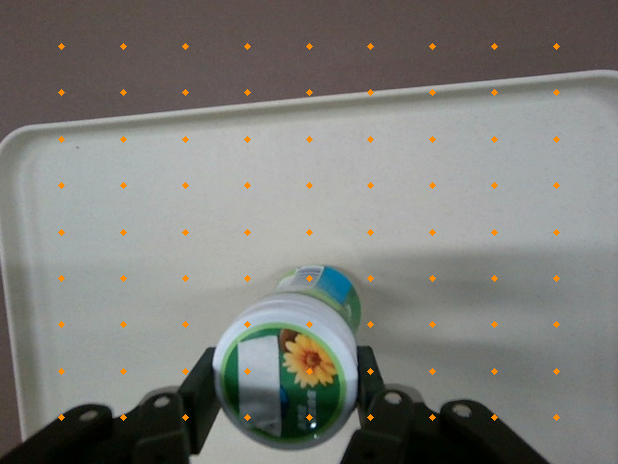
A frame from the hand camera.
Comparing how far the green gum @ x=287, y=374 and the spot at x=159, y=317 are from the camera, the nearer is the green gum @ x=287, y=374.
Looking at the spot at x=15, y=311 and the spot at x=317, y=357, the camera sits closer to the spot at x=317, y=357.
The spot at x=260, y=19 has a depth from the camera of 20.9 cm.
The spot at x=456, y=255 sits 20.3 cm from the camera.
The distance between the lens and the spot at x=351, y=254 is 21.1 cm.
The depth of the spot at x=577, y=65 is 18.7 cm.
